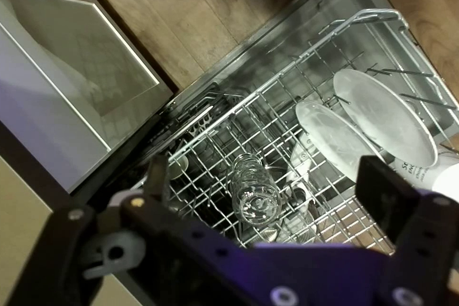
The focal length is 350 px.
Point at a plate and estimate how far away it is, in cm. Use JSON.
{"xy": [386, 119], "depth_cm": 53.1}
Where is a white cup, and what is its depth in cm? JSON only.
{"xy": [450, 178], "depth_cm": 54.4}
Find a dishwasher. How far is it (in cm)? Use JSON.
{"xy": [256, 131], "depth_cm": 67.9}
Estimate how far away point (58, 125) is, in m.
0.49
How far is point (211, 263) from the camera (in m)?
0.08
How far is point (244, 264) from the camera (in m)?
0.08
